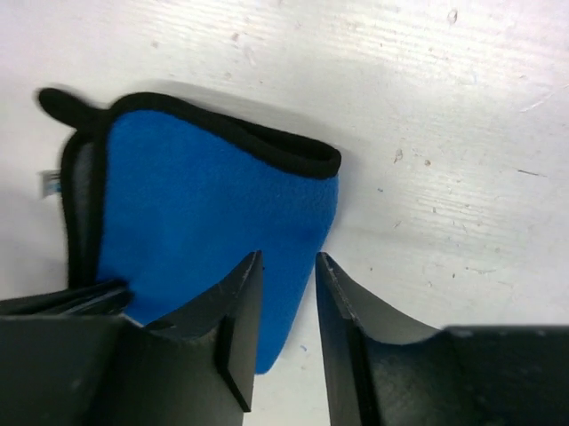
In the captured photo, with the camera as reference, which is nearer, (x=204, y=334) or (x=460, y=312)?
(x=204, y=334)

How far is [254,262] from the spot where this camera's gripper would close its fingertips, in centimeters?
2.4

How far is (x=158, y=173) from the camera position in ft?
0.645

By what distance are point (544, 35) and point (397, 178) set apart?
87 millimetres

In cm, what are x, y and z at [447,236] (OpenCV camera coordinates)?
(8.6, 1.0, 19.2)

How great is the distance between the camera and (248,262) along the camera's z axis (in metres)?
0.128

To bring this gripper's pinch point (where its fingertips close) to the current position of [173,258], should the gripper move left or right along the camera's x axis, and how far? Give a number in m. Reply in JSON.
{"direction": "left", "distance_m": 0.072}

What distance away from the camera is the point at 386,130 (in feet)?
0.580

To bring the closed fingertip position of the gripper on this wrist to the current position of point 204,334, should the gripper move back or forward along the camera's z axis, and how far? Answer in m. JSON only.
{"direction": "back", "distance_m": 0.087}

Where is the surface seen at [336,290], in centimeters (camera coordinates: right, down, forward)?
(1.3, 2.0, 9.9)

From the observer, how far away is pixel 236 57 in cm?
17.7

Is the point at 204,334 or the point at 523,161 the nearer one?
the point at 204,334

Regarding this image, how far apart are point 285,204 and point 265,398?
0.545 ft

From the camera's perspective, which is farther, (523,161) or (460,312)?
(460,312)

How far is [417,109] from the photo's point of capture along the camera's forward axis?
0.171 metres

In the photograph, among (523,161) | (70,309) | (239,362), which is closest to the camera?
(239,362)

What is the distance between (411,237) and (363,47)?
102 millimetres

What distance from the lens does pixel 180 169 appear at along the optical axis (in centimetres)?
19.3

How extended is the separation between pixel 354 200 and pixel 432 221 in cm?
4.4

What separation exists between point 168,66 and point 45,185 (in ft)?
0.397

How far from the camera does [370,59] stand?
0.545 ft

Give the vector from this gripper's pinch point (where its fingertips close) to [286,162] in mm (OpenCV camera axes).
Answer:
(-1, -46, 26)

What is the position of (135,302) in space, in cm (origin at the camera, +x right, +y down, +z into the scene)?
(-10.5, 5.6, 23.4)

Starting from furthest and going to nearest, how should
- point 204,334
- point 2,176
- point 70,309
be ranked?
point 2,176, point 70,309, point 204,334

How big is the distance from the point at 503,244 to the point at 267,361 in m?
0.162

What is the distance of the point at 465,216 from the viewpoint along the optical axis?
186mm

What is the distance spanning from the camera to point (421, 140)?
17.5 centimetres
